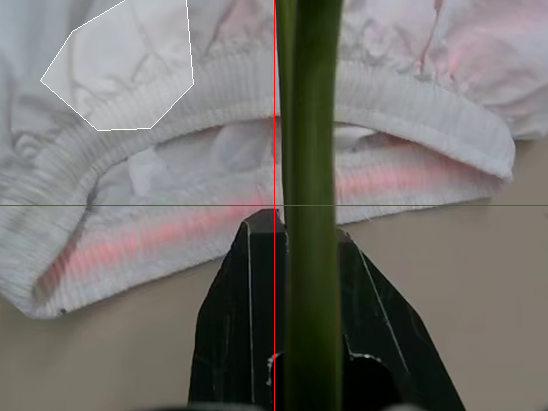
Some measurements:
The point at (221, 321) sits 7 cm from the camera.
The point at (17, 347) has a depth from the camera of 17 cm.
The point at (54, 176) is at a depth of 16 cm.
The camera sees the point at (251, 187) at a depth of 20 cm.
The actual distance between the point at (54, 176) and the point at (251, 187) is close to 8 cm.
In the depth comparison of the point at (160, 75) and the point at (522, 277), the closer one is the point at (160, 75).
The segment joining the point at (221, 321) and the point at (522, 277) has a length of 21 cm.
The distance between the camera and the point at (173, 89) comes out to 18 cm.
